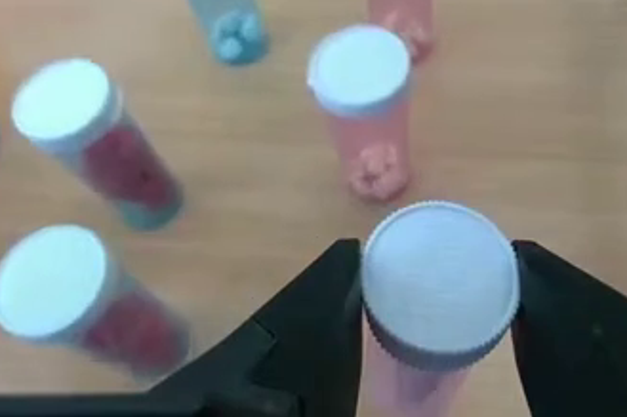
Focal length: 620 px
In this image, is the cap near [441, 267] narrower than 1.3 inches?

yes

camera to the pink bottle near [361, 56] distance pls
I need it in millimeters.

about 158 millimeters

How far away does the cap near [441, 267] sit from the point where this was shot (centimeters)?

about 8.5 centimeters

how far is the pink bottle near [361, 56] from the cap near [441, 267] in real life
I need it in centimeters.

about 8.5 centimeters

